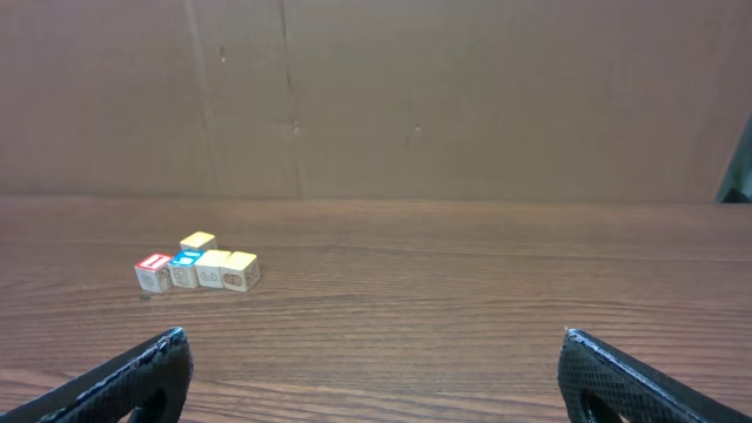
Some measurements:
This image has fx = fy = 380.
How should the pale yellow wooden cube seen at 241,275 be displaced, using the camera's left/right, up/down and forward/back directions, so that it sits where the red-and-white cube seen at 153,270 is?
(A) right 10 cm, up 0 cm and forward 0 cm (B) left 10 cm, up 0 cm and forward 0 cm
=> B
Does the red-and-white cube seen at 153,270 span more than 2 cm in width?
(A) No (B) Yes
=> B
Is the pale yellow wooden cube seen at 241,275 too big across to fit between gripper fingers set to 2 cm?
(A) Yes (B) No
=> A
